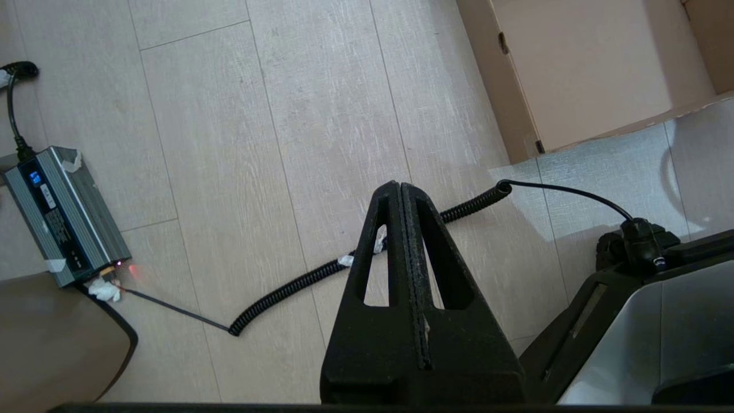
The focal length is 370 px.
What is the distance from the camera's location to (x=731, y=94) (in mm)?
487

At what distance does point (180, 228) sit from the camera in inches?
25.71

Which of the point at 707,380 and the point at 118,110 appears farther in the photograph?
the point at 118,110

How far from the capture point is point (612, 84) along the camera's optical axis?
1.933 ft

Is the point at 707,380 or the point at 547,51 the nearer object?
the point at 707,380

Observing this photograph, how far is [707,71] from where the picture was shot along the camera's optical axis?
0.58 metres

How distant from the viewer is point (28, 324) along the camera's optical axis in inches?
21.63

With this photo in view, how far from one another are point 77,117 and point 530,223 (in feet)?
2.65

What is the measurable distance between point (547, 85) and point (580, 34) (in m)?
0.10

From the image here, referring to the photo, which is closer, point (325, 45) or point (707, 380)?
point (707, 380)

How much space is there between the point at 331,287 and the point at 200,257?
236 mm

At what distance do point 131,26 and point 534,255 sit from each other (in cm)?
79.8

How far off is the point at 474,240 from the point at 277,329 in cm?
37.0

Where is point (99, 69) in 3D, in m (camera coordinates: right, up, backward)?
(-0.472, 0.251, -0.655)

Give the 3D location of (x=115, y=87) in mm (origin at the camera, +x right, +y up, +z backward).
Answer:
(-443, 220, -655)

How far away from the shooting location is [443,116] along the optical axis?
0.62m

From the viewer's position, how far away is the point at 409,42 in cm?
62.4

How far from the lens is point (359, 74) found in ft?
2.07

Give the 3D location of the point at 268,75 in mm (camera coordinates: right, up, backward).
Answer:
(-168, 234, -640)

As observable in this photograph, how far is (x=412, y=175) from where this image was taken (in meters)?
0.62

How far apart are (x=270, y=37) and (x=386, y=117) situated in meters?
0.24
